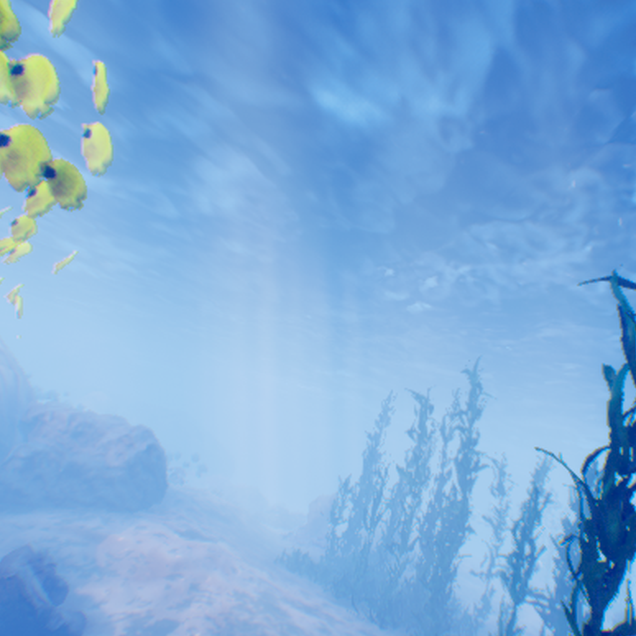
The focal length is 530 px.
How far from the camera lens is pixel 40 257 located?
3947 centimetres

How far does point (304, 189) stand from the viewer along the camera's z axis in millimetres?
18985

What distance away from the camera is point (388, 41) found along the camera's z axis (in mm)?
11706

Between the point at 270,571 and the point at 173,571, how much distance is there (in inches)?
159

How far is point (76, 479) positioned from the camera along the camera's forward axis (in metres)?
18.3

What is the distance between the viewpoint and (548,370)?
29262 millimetres

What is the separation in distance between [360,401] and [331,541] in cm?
3814

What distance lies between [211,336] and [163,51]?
34.9 m

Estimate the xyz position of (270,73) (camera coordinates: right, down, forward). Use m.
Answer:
(-1.12, -6.32, 14.02)

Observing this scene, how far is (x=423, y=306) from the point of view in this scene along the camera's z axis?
25.9 metres

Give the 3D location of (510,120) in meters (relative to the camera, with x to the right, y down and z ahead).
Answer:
(4.80, -4.87, 12.53)

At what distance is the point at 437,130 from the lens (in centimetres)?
1377

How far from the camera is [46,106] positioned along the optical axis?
5.52m

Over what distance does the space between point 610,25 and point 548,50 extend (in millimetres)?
1262

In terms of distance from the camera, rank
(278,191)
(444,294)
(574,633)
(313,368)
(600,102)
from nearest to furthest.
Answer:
(574,633) → (600,102) → (278,191) → (444,294) → (313,368)

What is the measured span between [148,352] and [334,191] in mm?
55258

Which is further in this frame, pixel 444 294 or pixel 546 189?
pixel 444 294

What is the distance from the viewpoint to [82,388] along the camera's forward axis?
5925 cm

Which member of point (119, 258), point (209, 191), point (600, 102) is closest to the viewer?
point (600, 102)

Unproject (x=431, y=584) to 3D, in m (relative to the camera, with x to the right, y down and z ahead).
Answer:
(3.07, 7.09, 13.58)

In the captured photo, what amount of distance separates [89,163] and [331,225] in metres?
14.7

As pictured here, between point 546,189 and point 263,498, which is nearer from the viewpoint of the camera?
point 546,189

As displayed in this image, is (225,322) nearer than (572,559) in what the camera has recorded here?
No
